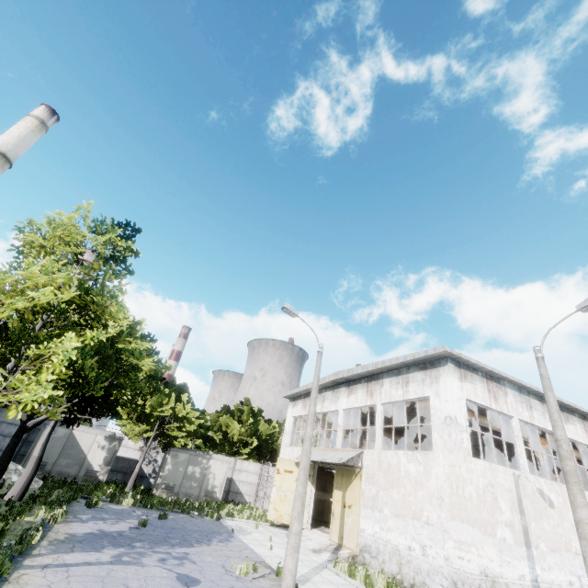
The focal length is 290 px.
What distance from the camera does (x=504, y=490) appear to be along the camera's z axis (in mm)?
13328

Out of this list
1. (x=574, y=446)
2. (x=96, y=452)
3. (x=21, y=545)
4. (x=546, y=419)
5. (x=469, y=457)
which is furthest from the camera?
(x=574, y=446)

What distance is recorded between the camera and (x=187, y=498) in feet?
73.0

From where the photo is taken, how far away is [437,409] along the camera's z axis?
14.6 meters

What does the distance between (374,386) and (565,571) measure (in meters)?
11.1

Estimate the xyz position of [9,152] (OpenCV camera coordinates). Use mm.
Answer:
(-28320, -14137, 29281)

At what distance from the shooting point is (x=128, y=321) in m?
12.4

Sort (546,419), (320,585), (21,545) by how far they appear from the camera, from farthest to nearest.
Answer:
(546,419) > (320,585) > (21,545)

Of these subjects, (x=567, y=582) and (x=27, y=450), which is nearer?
(x=567, y=582)

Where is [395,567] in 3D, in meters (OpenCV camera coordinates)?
(4.64, 12.50, 13.45)

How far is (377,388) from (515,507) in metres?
8.22

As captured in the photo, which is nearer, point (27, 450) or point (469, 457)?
point (469, 457)

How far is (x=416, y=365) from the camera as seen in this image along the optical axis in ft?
55.4

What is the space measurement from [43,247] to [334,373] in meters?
19.4

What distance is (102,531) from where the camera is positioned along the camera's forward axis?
39.4ft

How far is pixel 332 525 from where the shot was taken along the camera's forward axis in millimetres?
17984

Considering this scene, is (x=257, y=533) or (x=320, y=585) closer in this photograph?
(x=320, y=585)

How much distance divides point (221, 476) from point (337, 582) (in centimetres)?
1611

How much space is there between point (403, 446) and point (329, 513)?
9838 millimetres

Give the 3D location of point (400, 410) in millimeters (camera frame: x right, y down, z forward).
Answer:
(9745, 10673, 27000)

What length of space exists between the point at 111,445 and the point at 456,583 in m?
23.3

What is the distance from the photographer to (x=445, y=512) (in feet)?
40.8

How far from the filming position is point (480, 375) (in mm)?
15852
